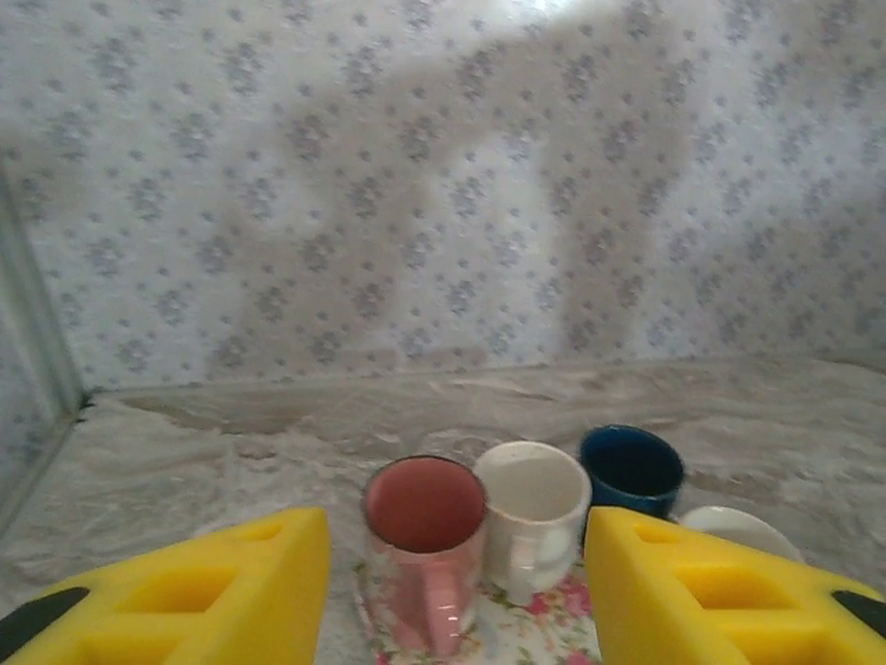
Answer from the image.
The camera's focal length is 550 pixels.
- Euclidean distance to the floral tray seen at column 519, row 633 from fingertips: 38cm
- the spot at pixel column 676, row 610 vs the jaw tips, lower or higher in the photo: lower
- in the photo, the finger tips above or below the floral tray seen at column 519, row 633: above
